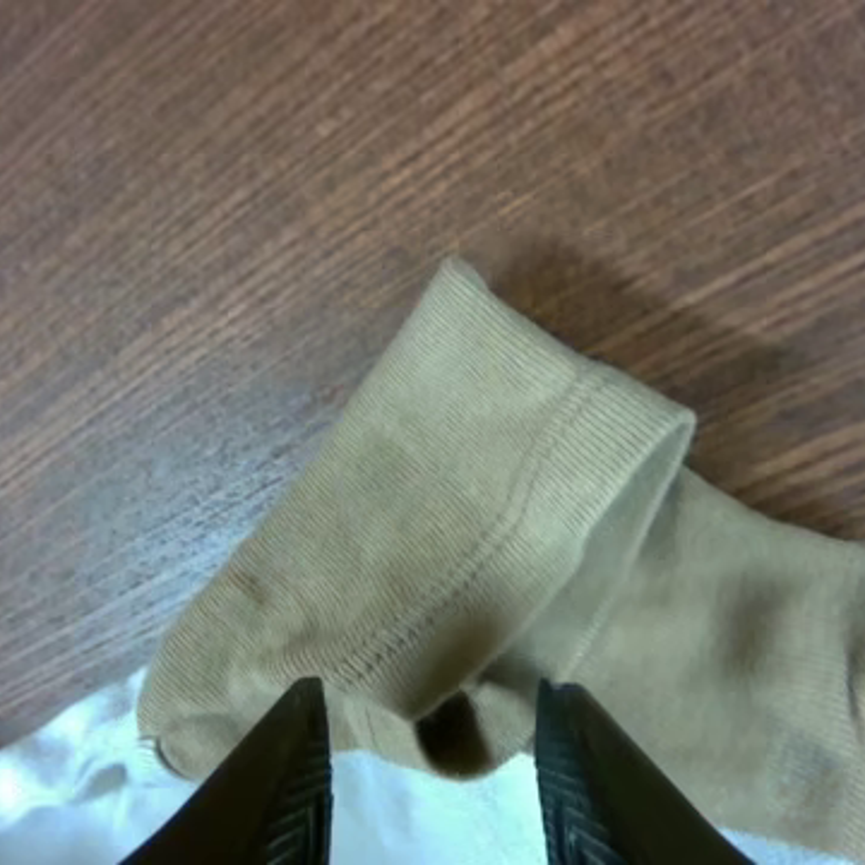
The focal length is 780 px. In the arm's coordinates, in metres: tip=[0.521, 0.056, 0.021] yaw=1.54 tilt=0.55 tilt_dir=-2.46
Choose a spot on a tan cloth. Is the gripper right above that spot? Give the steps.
Tan cloth: pixel (498, 549)
Where the gripper would land: (504, 665)
Offset right in the image ≈ -0.001 m
Offset up in the image ≈ 0.018 m
Image right, in the arm's axes = (cos(yaw), sin(yaw)) = (cos(1.54), sin(1.54)) = (0.031, 1.000)
Image up, in the arm's axes = (-sin(yaw), cos(yaw)) = (-1.000, 0.031)
Move = offset right · image right + offset up · image up = -0.001 · (0.031, 1.000) + 0.018 · (-1.000, 0.031) = (-0.018, 0.000) m
New position = tip + move = (0.521, 0.056) + (-0.018, 0.000) = (0.503, 0.056) m
Length of the move = √((-0.018)² + 0.000²) = 0.018 m
Lined up (within 0.02 m)? 0.018 < 0.02, so yes
